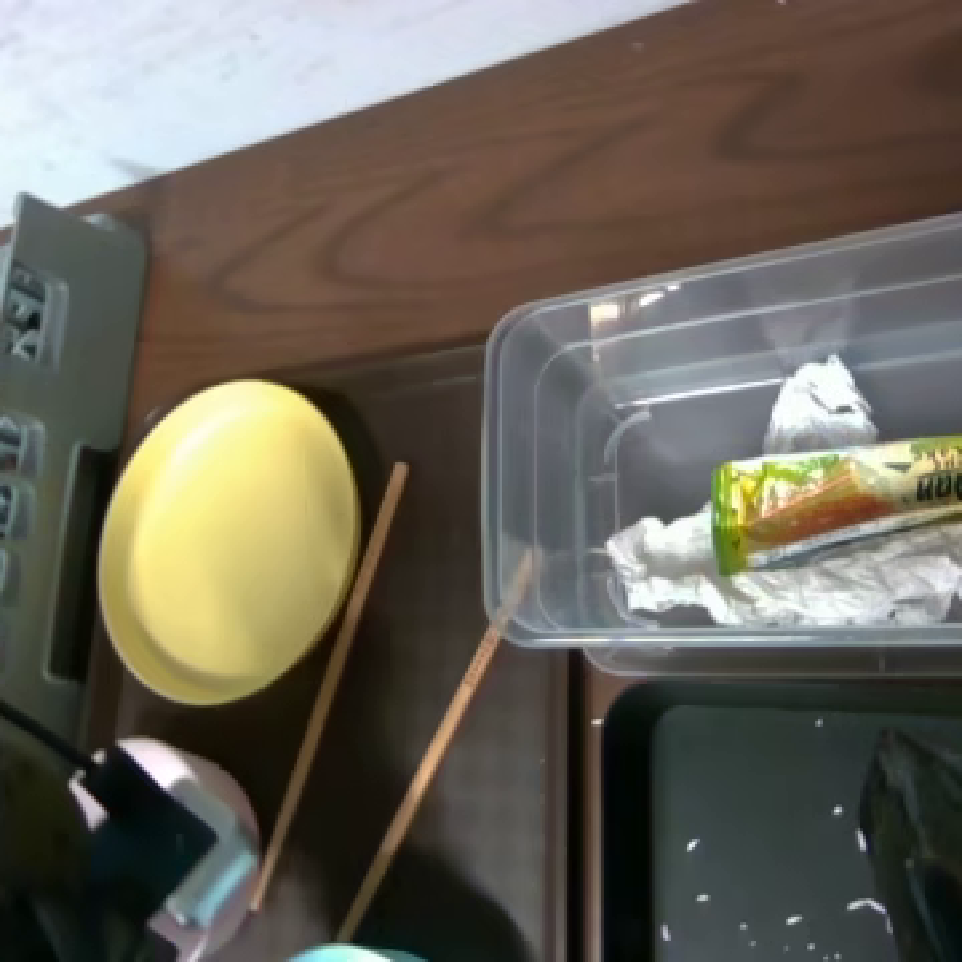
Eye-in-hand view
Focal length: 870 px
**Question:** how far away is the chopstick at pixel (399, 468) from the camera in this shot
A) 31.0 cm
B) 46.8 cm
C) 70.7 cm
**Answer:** B) 46.8 cm

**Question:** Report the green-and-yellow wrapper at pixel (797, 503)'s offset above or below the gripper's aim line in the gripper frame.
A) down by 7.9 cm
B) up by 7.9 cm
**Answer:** A) down by 7.9 cm

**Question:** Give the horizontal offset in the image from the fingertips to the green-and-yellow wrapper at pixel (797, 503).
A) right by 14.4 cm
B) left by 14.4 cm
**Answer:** A) right by 14.4 cm

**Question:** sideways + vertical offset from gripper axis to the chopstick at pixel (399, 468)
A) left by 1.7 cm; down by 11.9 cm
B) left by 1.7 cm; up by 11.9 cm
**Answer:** A) left by 1.7 cm; down by 11.9 cm

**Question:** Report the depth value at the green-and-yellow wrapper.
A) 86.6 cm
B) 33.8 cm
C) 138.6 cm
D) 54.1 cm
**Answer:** B) 33.8 cm

